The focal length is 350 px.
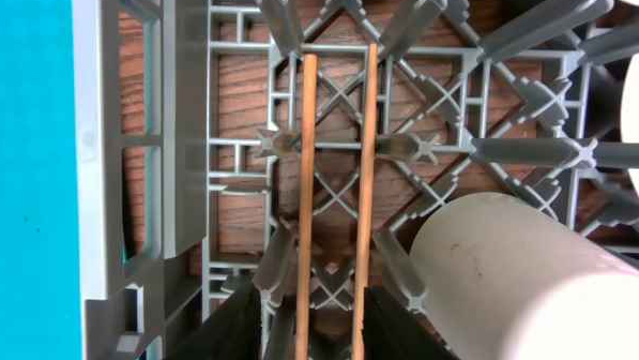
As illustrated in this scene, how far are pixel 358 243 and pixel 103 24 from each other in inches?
5.58

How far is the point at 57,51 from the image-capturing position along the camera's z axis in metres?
0.20

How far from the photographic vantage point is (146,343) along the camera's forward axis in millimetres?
139

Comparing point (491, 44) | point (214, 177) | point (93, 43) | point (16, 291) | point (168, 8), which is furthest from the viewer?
point (16, 291)

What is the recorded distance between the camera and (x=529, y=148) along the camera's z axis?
0.14m

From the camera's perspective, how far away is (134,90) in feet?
0.67

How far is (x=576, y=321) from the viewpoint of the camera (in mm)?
95

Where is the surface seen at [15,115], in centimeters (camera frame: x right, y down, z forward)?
(-18.6, -4.0, 20.4)

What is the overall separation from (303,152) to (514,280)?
0.11 m

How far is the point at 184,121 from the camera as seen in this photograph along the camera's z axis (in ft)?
0.52

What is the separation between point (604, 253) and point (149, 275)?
6.53 inches

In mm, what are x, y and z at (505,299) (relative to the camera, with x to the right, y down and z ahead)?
(57, 37, 108)

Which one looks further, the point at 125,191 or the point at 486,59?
the point at 125,191

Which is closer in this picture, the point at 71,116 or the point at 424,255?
the point at 424,255

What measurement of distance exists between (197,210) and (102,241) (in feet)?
0.23

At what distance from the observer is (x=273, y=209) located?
206 mm

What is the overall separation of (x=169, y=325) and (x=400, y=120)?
16.5 centimetres

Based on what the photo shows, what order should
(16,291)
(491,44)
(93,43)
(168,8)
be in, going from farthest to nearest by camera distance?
(16,291) → (491,44) → (168,8) → (93,43)

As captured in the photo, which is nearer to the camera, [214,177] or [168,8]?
[168,8]

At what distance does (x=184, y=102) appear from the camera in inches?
6.21

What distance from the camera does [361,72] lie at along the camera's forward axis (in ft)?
0.61

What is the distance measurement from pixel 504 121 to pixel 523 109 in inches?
0.46

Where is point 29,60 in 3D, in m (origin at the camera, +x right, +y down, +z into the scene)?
(-0.174, -0.071, 0.200)
